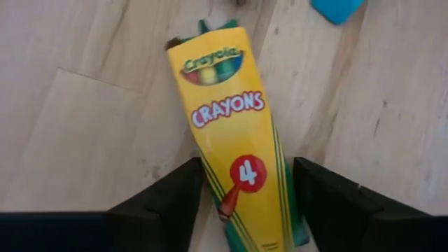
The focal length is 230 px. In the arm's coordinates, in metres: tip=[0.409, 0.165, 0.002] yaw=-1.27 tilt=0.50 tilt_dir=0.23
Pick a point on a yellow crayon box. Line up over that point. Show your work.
Yellow crayon box: at (234, 133)
Where the gripper would land: (247, 164)
Offset right in the image ≈ -0.008 m
Offset up in the image ≈ 0.012 m
Image right, in the arm's axes = (cos(yaw), sin(yaw)) = (cos(-1.27), sin(-1.27)) = (0.296, -0.955)
Image up, in the arm's axes = (-sin(yaw), cos(yaw)) = (0.955, 0.296)
Move = offset right * image right + offset up * image up = -0.008 * (0.296, -0.955) + 0.012 * (0.955, 0.296) = (0.009, 0.011) m
Goal = tip + move = (0.409, 0.165) + (0.009, 0.011) = (0.418, 0.176) m
Length of the move = sqrt(0.009^2 + 0.011^2) = 0.014 m
Lined up to begin with (within 0.02 m)? 0.014 < 0.02, so yes
